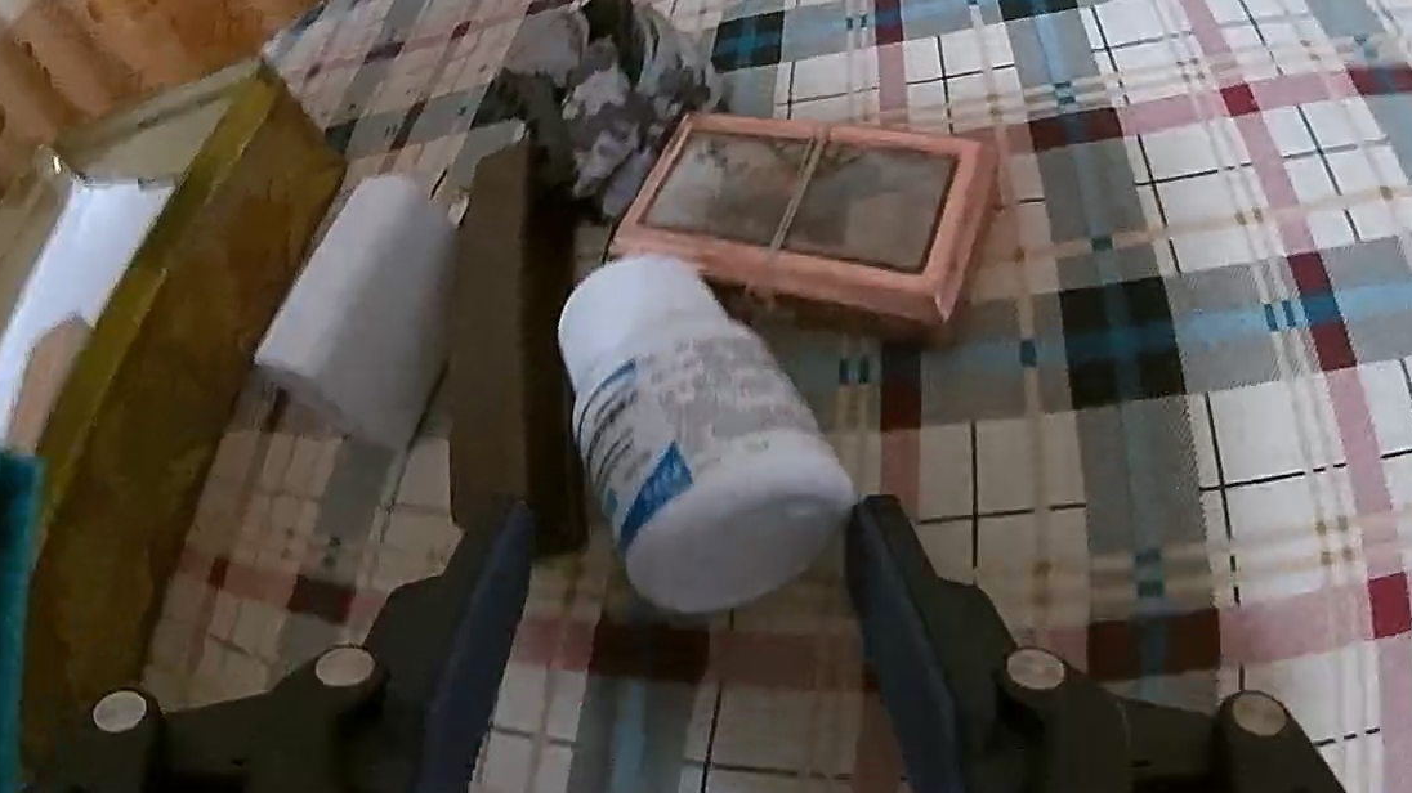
Width-wise, the white pill bottle comes in at 3cm.
